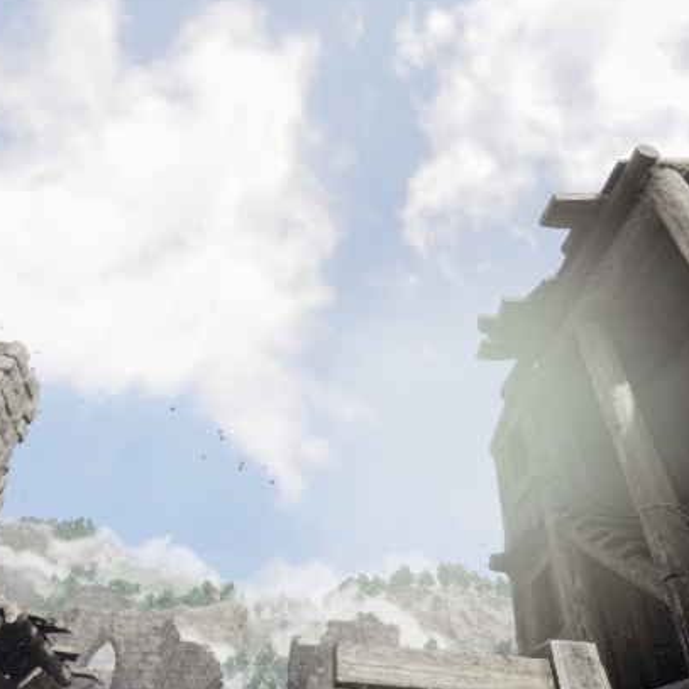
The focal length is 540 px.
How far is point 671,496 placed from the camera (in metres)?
6.27

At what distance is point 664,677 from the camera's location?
7157 millimetres

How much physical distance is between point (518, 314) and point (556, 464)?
256 cm

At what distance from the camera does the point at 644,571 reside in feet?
20.6

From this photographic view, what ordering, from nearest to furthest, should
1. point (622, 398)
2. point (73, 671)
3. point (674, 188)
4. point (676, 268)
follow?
point (674, 188)
point (622, 398)
point (676, 268)
point (73, 671)

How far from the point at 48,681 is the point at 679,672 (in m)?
11.5

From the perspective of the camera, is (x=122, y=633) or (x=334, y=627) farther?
(x=334, y=627)

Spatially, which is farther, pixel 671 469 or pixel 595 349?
pixel 671 469

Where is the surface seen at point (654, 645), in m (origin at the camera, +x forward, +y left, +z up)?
(7.42, -4.14, -4.03)

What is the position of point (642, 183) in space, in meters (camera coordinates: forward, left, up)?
(7.09, -3.83, 2.08)

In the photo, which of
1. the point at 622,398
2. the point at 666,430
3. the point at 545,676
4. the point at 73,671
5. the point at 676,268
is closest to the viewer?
the point at 545,676

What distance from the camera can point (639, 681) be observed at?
7.08 m

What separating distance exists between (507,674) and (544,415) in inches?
284

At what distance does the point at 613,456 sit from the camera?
12.1 m

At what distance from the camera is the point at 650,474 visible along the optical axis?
6.45 meters

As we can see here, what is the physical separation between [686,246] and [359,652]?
5.61 metres

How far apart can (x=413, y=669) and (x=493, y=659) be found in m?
0.48

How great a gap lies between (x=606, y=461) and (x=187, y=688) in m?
26.5

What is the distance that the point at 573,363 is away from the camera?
8989 millimetres

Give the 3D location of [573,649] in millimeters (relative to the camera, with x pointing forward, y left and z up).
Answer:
(3165, -1307, -1749)

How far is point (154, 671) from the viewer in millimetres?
28232

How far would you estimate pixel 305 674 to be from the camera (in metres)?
34.4
